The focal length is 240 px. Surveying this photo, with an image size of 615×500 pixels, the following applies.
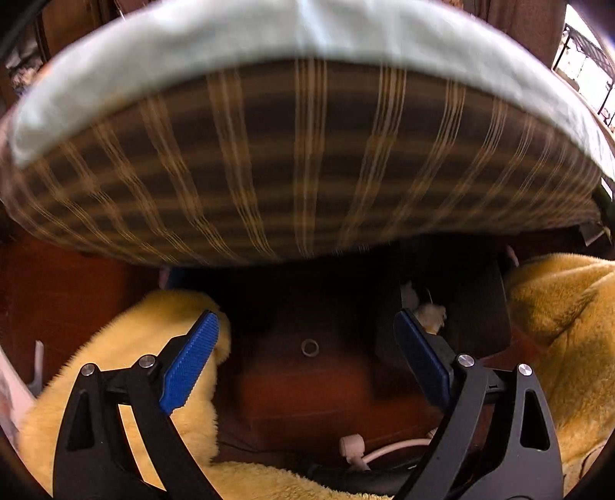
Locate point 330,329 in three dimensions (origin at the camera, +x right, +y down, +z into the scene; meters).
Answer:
(0.044, 0.156, 0.436)

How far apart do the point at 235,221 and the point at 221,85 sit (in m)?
0.098

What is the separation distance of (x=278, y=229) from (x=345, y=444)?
1.366 feet

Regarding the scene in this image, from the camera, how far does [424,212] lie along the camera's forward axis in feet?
0.566

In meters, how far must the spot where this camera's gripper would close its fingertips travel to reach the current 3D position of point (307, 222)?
0.067

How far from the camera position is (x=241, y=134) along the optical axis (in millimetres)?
98

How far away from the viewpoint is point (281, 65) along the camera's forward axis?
0.243ft

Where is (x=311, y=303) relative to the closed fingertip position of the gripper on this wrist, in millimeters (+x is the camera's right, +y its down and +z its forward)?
(8, 73, 326)

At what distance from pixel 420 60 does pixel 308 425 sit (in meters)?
0.513

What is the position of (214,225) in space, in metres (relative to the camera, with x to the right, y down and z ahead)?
(-0.067, -0.016, 0.159)

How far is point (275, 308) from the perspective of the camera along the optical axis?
450 mm

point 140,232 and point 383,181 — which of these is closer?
point 383,181

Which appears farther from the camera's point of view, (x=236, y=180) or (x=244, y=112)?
(x=236, y=180)

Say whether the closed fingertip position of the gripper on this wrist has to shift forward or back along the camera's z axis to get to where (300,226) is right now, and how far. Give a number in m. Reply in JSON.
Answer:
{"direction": "forward", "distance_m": 0.045}

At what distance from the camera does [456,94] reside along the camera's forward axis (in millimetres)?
85

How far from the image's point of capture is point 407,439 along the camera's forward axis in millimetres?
339

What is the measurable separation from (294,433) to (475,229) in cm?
45.0

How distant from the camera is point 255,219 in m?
0.159

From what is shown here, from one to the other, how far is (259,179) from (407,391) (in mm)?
479

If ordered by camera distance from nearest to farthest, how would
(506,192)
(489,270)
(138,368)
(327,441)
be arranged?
(138,368) → (506,192) → (489,270) → (327,441)

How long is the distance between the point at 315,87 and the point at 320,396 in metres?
0.464

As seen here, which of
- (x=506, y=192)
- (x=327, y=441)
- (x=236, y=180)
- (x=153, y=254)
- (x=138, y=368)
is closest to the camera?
(x=138, y=368)

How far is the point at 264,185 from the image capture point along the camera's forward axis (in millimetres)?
131

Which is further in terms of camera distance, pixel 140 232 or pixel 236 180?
pixel 140 232

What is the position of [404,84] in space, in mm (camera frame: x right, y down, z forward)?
(45, -76, 84)

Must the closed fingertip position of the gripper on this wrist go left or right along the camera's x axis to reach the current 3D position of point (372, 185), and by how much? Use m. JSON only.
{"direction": "right", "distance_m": 0.040}

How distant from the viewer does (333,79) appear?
8.1 cm
